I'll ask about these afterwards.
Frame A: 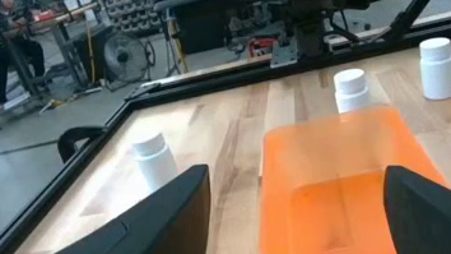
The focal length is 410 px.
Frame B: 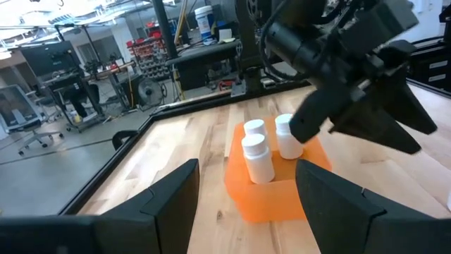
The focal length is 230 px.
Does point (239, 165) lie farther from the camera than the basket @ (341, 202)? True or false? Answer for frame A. true
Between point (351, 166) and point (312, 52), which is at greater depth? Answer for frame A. point (312, 52)
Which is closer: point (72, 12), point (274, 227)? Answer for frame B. point (274, 227)
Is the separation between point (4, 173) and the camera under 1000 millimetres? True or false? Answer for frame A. false
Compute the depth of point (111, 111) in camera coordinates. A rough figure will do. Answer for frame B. 3745 millimetres
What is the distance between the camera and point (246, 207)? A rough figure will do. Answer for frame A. 435 millimetres
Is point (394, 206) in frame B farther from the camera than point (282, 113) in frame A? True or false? false
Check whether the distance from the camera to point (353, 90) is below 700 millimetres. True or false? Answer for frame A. true
